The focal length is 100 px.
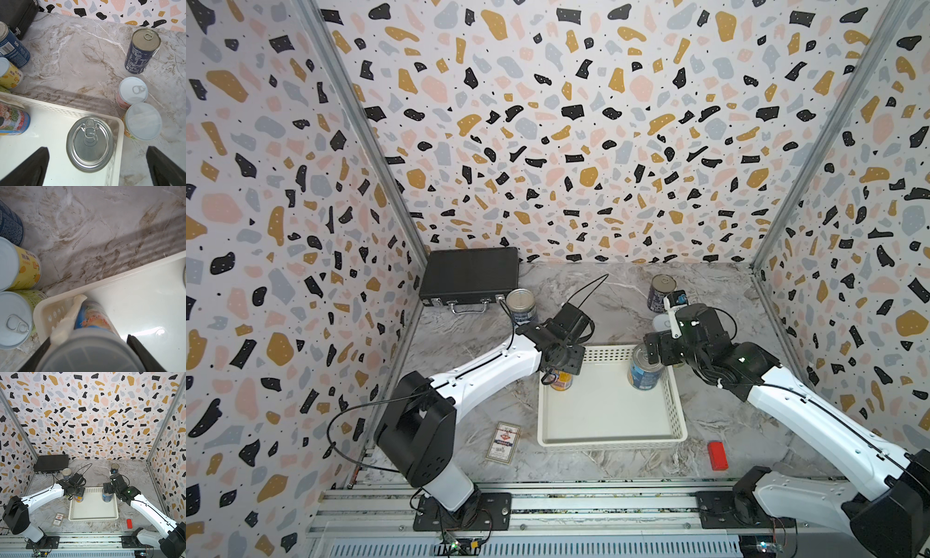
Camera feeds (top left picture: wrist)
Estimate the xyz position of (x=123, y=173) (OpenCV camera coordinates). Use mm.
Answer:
(76, 186, 257)

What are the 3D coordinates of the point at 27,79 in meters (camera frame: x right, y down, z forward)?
(-0.228, -0.044, 0.376)

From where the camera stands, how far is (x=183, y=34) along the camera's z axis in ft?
1.30

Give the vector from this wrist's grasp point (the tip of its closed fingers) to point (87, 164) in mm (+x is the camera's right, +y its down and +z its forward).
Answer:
(-15, 61, 80)

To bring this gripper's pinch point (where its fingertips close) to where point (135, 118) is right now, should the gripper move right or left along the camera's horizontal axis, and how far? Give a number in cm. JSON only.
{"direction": "right", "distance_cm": 8.7}

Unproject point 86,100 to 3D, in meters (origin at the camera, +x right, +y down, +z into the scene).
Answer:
(-0.021, 0.021, 0.332)

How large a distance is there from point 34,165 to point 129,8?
53.3 centimetres

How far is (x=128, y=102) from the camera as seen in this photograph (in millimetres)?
258

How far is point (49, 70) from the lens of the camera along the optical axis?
383 millimetres

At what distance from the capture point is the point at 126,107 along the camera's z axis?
285mm

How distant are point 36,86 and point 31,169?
33.0 cm

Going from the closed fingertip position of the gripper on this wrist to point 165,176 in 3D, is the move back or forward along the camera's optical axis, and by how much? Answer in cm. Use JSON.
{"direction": "back", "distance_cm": 2.1}

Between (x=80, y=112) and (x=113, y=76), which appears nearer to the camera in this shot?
(x=80, y=112)

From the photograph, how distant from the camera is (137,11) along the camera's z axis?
41.5cm

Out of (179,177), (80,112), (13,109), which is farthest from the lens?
(13,109)

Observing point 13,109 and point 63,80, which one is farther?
point 63,80

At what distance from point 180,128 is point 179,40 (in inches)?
12.61

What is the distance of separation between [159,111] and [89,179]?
0.26 metres

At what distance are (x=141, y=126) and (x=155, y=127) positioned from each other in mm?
28

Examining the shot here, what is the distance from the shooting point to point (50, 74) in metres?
0.38

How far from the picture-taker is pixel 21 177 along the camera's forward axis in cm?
6.8

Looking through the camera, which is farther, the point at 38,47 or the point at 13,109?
the point at 38,47

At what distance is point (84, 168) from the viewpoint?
175mm

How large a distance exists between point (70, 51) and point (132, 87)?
270 millimetres

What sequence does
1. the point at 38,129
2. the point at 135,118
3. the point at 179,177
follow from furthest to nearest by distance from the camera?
the point at 38,129, the point at 135,118, the point at 179,177

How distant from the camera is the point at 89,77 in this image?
0.36 m

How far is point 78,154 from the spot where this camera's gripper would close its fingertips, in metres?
0.10
